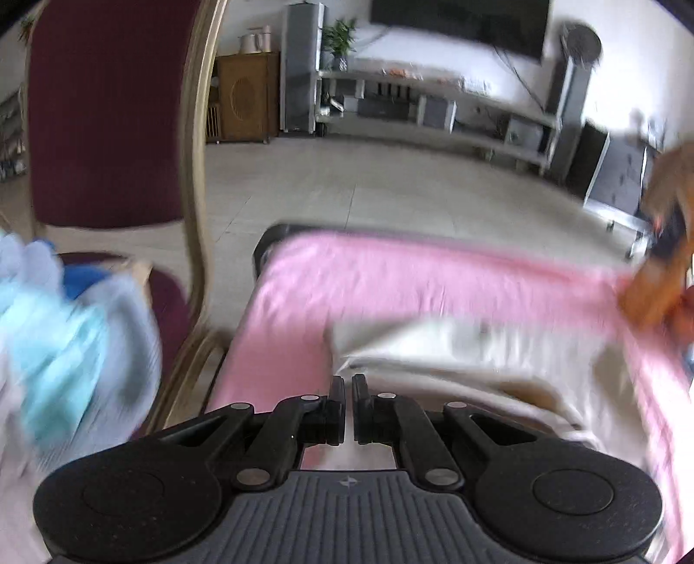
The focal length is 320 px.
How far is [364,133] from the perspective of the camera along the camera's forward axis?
195.7 centimetres

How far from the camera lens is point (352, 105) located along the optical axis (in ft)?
5.92

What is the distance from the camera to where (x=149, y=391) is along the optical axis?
17.2 centimetres

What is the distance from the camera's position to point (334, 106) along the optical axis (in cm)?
180.5

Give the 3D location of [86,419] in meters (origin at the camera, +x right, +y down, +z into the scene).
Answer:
(-0.152, 0.065, 0.132)

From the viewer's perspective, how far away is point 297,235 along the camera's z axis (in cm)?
43.8

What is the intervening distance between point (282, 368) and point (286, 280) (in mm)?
121

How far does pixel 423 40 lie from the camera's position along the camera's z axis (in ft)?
4.93

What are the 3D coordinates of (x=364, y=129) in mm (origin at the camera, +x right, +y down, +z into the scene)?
(93, -1180, 1931)

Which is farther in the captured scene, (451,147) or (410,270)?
(451,147)

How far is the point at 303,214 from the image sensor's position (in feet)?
3.97

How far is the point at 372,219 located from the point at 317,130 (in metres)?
1.14

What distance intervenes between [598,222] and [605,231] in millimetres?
121

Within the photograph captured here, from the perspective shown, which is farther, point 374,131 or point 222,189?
point 374,131

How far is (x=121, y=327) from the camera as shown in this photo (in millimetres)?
199

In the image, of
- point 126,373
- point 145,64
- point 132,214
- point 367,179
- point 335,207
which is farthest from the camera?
point 367,179

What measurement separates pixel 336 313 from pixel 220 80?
6.414ft

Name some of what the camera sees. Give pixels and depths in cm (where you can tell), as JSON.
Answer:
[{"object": "pink cloth", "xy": [391, 277], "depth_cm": 38.4}, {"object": "maroon chair", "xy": [104, 130], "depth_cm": 25.9}, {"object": "cream garment", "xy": [477, 352]}]
